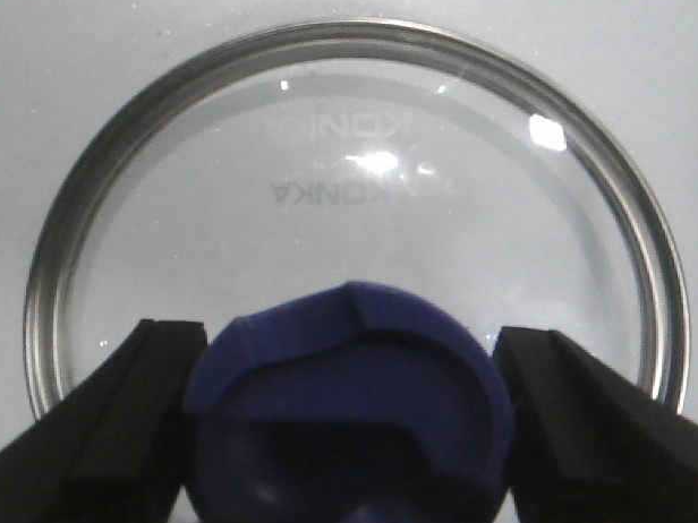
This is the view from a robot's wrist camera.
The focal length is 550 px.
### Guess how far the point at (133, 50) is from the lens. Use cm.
About 15.2 centimeters

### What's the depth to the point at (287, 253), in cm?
About 16.2 centimeters

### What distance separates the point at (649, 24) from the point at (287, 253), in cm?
About 12.1 centimeters

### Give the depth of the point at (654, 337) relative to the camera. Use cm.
About 15.2 centimeters

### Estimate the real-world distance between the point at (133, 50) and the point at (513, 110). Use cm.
About 10.6 centimeters

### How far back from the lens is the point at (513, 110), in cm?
About 15.2 centimeters

